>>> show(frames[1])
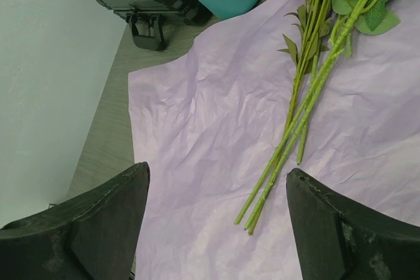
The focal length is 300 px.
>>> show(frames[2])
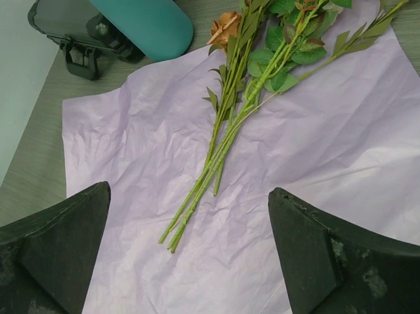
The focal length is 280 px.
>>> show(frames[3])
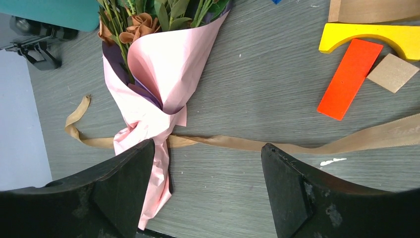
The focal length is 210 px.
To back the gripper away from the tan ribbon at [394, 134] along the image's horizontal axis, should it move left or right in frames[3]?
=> Left
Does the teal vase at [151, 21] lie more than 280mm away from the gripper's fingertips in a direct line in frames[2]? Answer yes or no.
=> Yes
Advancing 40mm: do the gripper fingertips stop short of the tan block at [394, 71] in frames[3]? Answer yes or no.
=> Yes
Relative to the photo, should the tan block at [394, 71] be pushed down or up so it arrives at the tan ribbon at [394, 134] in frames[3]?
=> Down
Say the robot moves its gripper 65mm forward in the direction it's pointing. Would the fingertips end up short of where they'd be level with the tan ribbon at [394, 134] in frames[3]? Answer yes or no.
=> No
